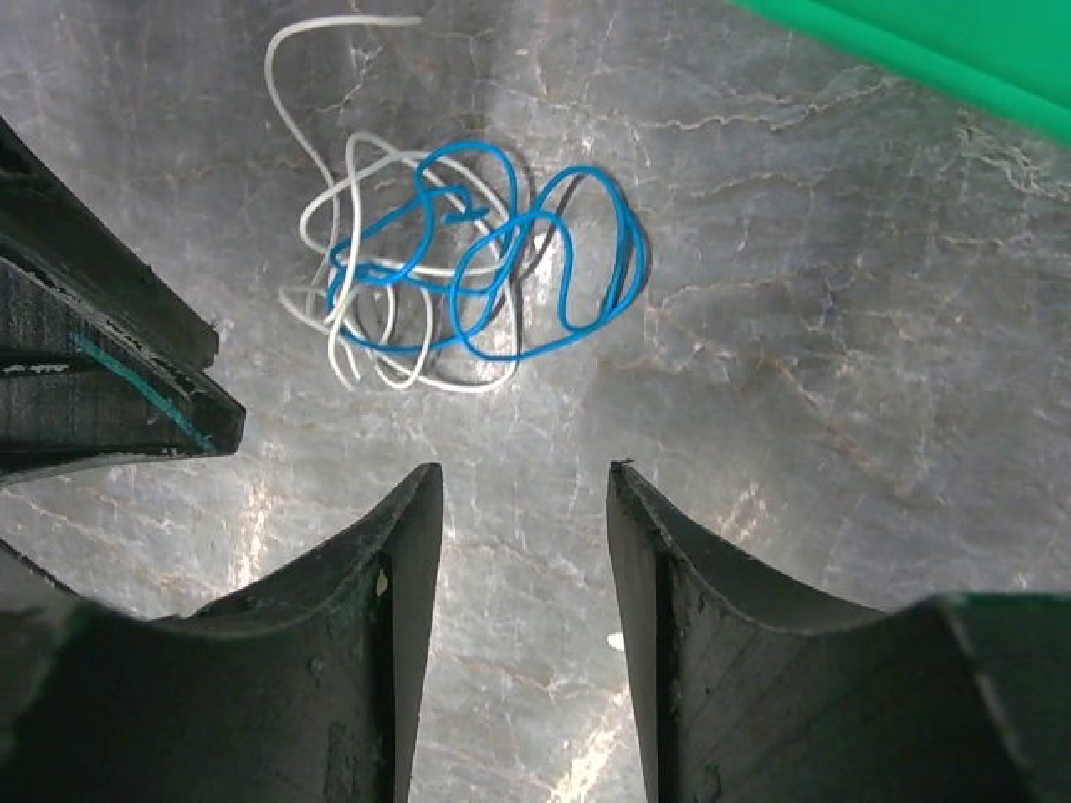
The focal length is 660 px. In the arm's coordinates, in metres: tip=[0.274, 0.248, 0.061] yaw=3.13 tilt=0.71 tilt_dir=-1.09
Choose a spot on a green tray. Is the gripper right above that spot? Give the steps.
Green tray: pixel (998, 54)
Where the gripper would land: (586, 421)
Error right in the image ~ 0.081 m
Error up in the image ~ 0.085 m
Image right, in the arm's axes = (cos(yaw), sin(yaw)) = (cos(3.13), sin(3.13)) = (-1.000, 0.012)
Image up, in the arm's axes = (-sin(yaw), cos(yaw)) = (-0.012, -1.000)
Move = error right * image right + error up * image up = 0.081 * (-1.000, 0.012) + 0.085 * (-0.012, -1.000) = (-0.082, -0.084) m
New position = tip + move = (0.274, 0.248) + (-0.082, -0.084) = (0.192, 0.164) m
Distance to move = sqrt((-0.082)**2 + (-0.084)**2) = 0.117 m
Lined up (within 0.02 m)? 0.117 >= 0.02, so no
